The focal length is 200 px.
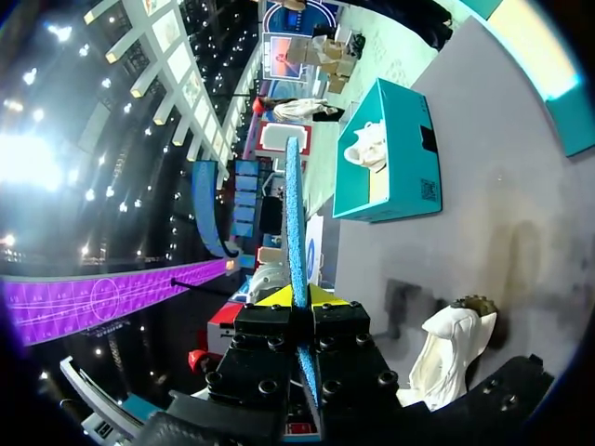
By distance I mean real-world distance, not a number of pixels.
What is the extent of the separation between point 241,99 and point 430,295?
363.19 inches

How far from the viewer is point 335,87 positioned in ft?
12.606

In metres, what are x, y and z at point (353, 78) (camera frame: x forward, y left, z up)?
(3.188, -1.044, 2.714)

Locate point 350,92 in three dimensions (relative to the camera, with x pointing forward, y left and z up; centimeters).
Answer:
(334.1, -98.8, 243.5)

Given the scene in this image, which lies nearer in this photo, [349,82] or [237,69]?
[349,82]

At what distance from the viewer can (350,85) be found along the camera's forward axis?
10.991 feet

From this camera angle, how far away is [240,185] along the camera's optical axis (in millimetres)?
7439

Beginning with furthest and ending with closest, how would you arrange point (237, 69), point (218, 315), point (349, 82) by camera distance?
1. point (237, 69)
2. point (218, 315)
3. point (349, 82)

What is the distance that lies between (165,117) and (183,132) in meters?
1.102

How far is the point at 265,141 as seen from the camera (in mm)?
7366

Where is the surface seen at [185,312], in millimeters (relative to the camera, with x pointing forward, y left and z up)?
(5829, 4406, -3763)

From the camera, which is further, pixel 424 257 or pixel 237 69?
pixel 237 69

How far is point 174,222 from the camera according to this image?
6.504m

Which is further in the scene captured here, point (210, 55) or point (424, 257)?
point (210, 55)

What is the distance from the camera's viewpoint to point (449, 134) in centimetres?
30.0

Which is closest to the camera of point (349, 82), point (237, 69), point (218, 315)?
point (349, 82)

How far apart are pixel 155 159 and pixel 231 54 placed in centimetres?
560.4

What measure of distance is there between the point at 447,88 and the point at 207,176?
765.1 centimetres

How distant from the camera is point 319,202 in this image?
5530 millimetres

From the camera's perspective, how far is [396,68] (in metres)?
1.669

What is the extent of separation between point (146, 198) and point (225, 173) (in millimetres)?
3462

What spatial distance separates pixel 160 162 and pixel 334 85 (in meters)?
5.973

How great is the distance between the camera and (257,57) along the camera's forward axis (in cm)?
670.0
